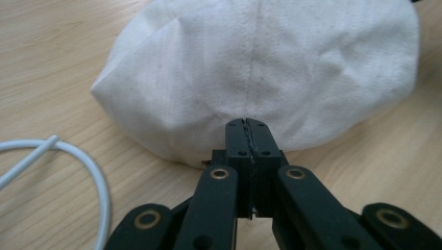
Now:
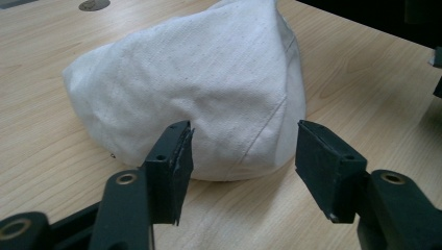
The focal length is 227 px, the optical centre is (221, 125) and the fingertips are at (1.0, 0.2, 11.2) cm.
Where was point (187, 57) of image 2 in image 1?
[320, 3]
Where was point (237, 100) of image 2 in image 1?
[380, 36]
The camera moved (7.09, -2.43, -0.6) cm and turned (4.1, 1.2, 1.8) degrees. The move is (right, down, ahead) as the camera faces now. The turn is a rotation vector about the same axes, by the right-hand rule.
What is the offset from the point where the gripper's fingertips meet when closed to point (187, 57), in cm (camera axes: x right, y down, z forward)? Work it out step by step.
Same point in image 1: (320, 3)
Lens distortion: small
Corrected for the turn = (320, 3) rotated by (-4.1, -1.2, -1.8) degrees = (308, 21)
Shift in x = 308 - 187 = 121 px
Pixels from centre = 308 - 221 = 87 px
Depth = (focal length * move right - pixels from centre * move ahead) / shift = (227 * 7.09 - 87 * (-0.6)) / 121 = (1609.43 - (-52.2)) / 121 = 1661.63 / 121 = 13.7 cm
Right of the camera = (x - centre x) * depth / focal length = (187 - 221) * 13.7 / 227 = -2.1 cm
Down from the camera = (y - centre y) * depth / focal length = (57 - 125) * 13.7 / 227 = -4.1 cm
From the fingertips = (right, down, depth) - fingertips = (-2.1, -4.1, 13.7) - (1.0, 0.2, 11.2) = (-3.1, -4.3, 2.5) cm
Is that point where the fingertips would close? no
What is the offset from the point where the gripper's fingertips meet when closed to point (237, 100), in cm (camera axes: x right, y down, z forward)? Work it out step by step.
Same point in image 1: (380, 36)
Lens distortion: small
Corrected for the turn = (380, 36) rotated by (-4.1, -1.2, -1.8) degrees = (367, 51)
Shift in x = 367 - 237 = 130 px
Pixels from centre = 367 - 221 = 146 px
Depth = (focal length * move right - pixels from centre * move ahead) / shift = (227 * 7.09 - 146 * (-0.6)) / 130 = (1609.43 - (-87.6)) / 130 = 1697.03 / 130 = 13.1 cm
Right of the camera = (x - centre x) * depth / focal length = (237 - 221) * 13.1 / 227 = 0.9 cm
Down from the camera = (y - centre y) * depth / focal length = (100 - 125) * 13.1 / 227 = -1.4 cm
From the fingertips = (right, down, depth) - fingertips = (0.9, -1.4, 13.1) - (1.0, 0.2, 11.2) = (-0.1, -1.6, 1.9) cm
Is that point where the fingertips would close? no
